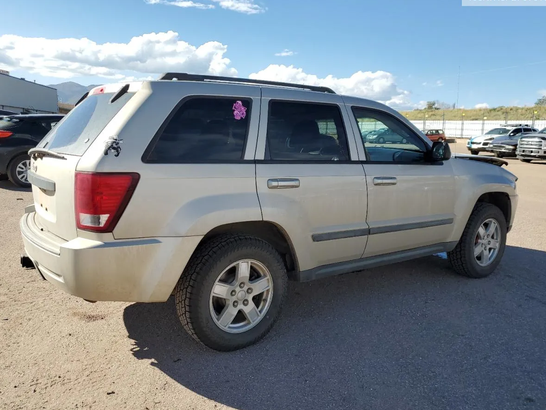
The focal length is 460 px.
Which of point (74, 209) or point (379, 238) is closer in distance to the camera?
point (74, 209)

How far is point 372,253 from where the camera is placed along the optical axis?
4.08 meters

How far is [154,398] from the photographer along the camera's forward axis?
2.74 metres

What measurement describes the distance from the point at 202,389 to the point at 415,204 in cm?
254

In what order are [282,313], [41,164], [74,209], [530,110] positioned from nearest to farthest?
[74,209]
[41,164]
[282,313]
[530,110]

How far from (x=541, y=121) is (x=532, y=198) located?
42.1 m

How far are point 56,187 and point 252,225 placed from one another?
1369 mm

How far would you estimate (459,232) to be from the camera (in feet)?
15.4

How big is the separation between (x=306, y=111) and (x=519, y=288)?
2966 mm

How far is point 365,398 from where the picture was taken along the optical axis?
9.09ft

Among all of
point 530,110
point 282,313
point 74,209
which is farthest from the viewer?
point 530,110

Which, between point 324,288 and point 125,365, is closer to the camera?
point 125,365

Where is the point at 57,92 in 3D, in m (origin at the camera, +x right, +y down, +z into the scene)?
(-19.49, -10.14, 41.23)

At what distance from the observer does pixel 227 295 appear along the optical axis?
128 inches

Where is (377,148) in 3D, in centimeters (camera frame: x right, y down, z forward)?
(97, -52, 421)

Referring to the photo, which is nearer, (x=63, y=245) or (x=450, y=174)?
(x=63, y=245)

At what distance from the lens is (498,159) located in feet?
17.7

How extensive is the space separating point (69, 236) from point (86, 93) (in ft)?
5.13

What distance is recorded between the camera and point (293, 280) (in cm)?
377

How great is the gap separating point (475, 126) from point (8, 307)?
4980 cm

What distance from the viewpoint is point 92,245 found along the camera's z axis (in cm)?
277

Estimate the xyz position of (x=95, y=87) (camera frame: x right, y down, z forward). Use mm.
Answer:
(-1425, -943, 3667)

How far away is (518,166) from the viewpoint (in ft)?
62.0
